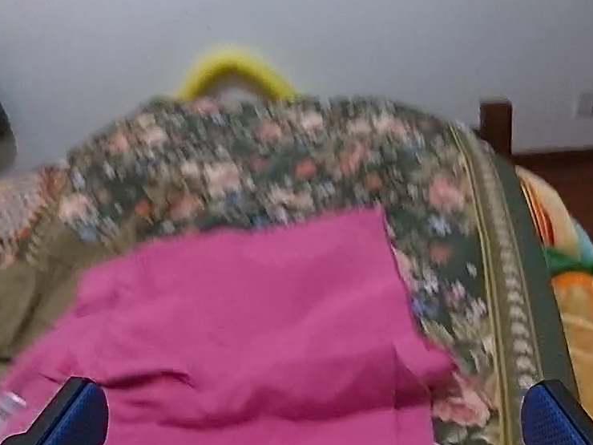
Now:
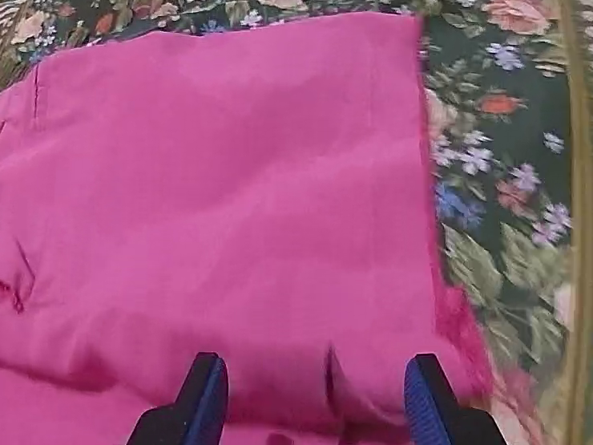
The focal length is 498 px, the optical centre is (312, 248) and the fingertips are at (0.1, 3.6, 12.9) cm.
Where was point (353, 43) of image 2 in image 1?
[351, 230]
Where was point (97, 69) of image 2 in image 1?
[187, 255]
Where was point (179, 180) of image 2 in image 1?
[267, 318]
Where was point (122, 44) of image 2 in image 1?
[201, 238]
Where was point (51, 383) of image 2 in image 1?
[203, 431]
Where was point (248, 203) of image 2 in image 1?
[312, 320]
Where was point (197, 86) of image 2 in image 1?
[261, 263]
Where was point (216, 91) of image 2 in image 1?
[274, 264]
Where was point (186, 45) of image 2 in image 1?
[247, 238]
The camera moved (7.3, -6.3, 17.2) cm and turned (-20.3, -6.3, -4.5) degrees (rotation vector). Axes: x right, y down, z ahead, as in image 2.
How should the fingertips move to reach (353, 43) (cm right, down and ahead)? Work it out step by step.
Match in image 1: (351, 230)
Lens distortion: significant, but it mostly cancels in the depth
Without the rotation = (351, 230) rotated by (20.3, 6.3, 4.5) degrees = (422, 47)
Shift in x = 422 - 353 = 69 px
Pixels from centre = 422 - 312 = 110 px
Depth = (focal length × move right - pixels from centre × move ahead) / shift = (498 × 7.3 - 110 × 17.2) / 69 = (3635.4 - 1892) / 69 = 1743.4 / 69 = 25.3 cm
Right of the camera ≈ 2.2 cm
Down from the camera ≈ -11.1 cm
Offset = (right, down, depth) - fingertips = (2.2, -11.1, 25.3) - (0.1, 3.6, 12.9) = (2.1, -14.7, 12.4) cm
Between the fingers? no
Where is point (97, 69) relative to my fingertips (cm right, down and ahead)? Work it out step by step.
Match in image 1: (187, 255)
Lens distortion: too large to triangulate
Estimated depth ≈ 27.3 cm
Right of the camera ≈ -13.3 cm
Down from the camera ≈ -11.1 cm
Offset = (right, down, depth) - fingertips = (-13.3, -11.1, 27.3) - (0.1, 3.6, 12.9) = (-13.4, -14.7, 14.4) cm
Between the fingers? no
